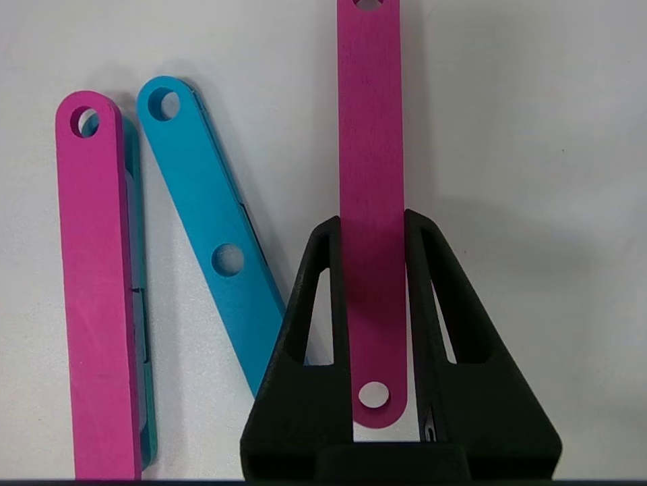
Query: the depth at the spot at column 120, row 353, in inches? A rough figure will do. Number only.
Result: 5
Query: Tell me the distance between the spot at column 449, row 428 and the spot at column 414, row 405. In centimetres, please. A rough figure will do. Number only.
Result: 6
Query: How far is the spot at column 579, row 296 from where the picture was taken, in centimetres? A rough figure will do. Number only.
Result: 12
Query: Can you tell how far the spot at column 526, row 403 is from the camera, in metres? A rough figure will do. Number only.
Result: 0.07
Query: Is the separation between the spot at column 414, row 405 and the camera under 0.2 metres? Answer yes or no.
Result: Yes.
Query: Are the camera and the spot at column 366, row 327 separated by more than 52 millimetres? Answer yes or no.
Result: Yes.
